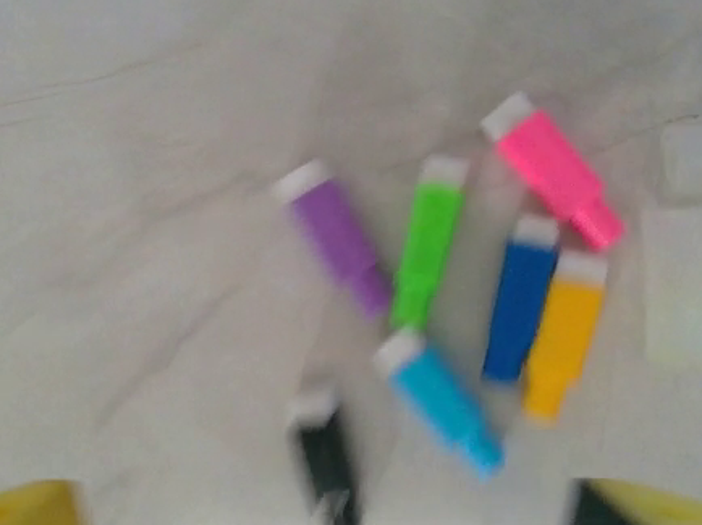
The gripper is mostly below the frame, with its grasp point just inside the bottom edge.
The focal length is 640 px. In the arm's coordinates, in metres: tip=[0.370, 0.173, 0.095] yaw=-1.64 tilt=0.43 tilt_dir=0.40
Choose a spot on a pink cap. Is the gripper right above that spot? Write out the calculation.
Pink cap: pixel (550, 172)
Going straight down, the gripper lands at: (386, 381)
Gap right in the image ≈ 0.040 m
Gap up in the image ≈ 0.054 m
Image right, in the arm's axes = (cos(yaw), sin(yaw)) = (cos(-1.64), sin(-1.64)) = (-0.069, -0.998)
Image up, in the arm's axes = (-sin(yaw), cos(yaw)) = (0.998, -0.069)
Move = gap right × image right + gap up × image up = 0.040 × (-0.069, -0.998) + 0.054 × (0.998, -0.069) = (0.051, -0.044) m
Target = tip + move = (0.370, 0.173) + (0.051, -0.044) = (0.421, 0.129) m
Distance to move = √(0.051² + (-0.044)²) = 0.067 m
Lined up (within 0.02 m)? 0.067 ≥ 0.02, so no
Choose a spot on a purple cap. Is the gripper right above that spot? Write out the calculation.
Purple cap: pixel (337, 236)
Going straight down, the gripper lands at: (386, 381)
Gap right in the image ≈ -0.012 m
Gap up in the image ≈ 0.039 m
Image right, in the arm's axes = (cos(yaw), sin(yaw)) = (cos(-1.64), sin(-1.64)) = (-0.069, -0.998)
Image up, in the arm's axes = (-sin(yaw), cos(yaw)) = (0.998, -0.069)
Move = gap right × image right + gap up × image up = -0.012 × (-0.069, -0.998) + 0.039 × (0.998, -0.069) = (0.040, 0.009) m
Target = tip + move = (0.370, 0.173) + (0.040, 0.009) = (0.410, 0.182) m
Distance to move = √(0.040² + 0.009²) = 0.041 m
Lined up (within 0.02 m)? 0.041 ≥ 0.02, so no
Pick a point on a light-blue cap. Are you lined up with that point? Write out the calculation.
Light-blue cap: pixel (440, 401)
Going straight down, the gripper lands at: (386, 381)
Gap right in the image ≈ 0.015 m
Gap up in the image ≈ -0.002 m
Image right, in the arm's axes = (cos(yaw), sin(yaw)) = (cos(-1.64), sin(-1.64)) = (-0.069, -0.998)
Image up, in the arm's axes = (-sin(yaw), cos(yaw)) = (0.998, -0.069)
Move = gap right × image right + gap up × image up = 0.015 × (-0.069, -0.998) + (-0.002) × (0.998, -0.069) = (-0.003, -0.015) m
Target = tip + move = (0.370, 0.173) + (-0.003, -0.015) = (0.367, 0.158) m
Distance to move = √((-0.003)² + (-0.015)²) = 0.015 m
Lined up (within 0.02 m)? 0.015 < 0.02, so yes
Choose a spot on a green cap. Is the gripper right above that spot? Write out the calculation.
Green cap: pixel (426, 226)
Going straight down, the gripper lands at: (386, 381)
Gap right in the image ≈ 0.011 m
Gap up in the image ≈ 0.042 m
Image right, in the arm's axes = (cos(yaw), sin(yaw)) = (cos(-1.64), sin(-1.64)) = (-0.069, -0.998)
Image up, in the arm's axes = (-sin(yaw), cos(yaw)) = (0.998, -0.069)
Move = gap right × image right + gap up × image up = 0.011 × (-0.069, -0.998) + 0.042 × (0.998, -0.069) = (0.041, -0.014) m
Target = tip + move = (0.370, 0.173) + (0.041, -0.014) = (0.411, 0.159) m
Distance to move = √(0.041² + (-0.014)²) = 0.043 m
Lined up (within 0.02 m)? 0.043 ≥ 0.02, so no
